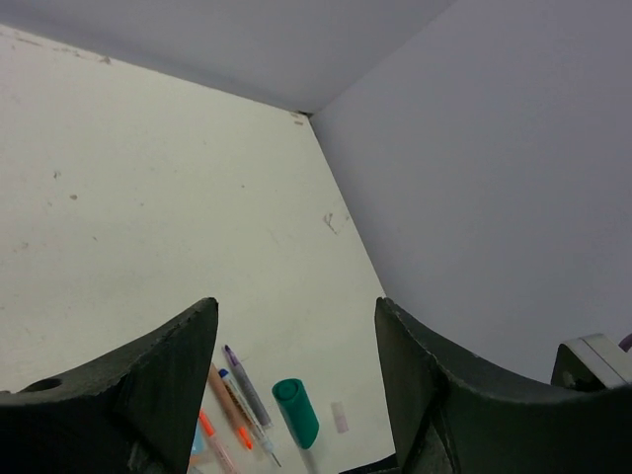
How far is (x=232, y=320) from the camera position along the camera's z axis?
46.9 centimetres

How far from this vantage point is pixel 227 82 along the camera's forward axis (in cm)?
66.6

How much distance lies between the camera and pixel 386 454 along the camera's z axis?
579 mm

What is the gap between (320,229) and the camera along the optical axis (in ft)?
2.31

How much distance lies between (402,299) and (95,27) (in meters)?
0.68

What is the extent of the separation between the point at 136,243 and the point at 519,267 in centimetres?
62.2

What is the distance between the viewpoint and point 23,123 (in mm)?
377

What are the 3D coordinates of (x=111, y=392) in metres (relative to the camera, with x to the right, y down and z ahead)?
(-0.038, 0.028, 0.069)

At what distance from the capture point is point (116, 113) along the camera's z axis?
0.47m

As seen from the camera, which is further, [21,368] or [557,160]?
[557,160]

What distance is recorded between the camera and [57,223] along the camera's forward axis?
362mm

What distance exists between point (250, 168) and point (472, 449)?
600mm

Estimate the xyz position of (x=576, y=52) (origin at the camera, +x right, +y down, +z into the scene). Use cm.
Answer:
(41.5, -30.5, 62.1)

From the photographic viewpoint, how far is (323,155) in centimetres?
90.5

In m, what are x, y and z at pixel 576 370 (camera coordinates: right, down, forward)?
(0.128, 0.066, 0.191)

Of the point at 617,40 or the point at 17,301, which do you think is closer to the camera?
the point at 17,301

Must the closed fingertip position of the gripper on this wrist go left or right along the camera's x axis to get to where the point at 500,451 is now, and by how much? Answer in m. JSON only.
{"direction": "right", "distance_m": 0.034}

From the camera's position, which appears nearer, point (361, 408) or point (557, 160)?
point (361, 408)

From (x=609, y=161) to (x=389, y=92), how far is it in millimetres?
418

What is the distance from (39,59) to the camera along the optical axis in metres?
0.42

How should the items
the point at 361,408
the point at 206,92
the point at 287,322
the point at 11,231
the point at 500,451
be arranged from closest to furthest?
the point at 500,451
the point at 11,231
the point at 287,322
the point at 361,408
the point at 206,92

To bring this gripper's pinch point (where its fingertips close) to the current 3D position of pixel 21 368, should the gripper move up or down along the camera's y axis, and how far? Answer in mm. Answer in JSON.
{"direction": "down", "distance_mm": 76}

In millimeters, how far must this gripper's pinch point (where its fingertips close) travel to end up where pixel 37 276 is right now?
301

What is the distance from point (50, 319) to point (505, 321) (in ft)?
2.27

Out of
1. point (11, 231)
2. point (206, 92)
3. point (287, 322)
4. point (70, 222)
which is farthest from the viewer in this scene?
point (206, 92)

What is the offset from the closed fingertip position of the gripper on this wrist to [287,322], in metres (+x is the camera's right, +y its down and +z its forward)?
(-0.040, 0.091, 0.392)

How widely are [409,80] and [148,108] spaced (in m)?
0.51
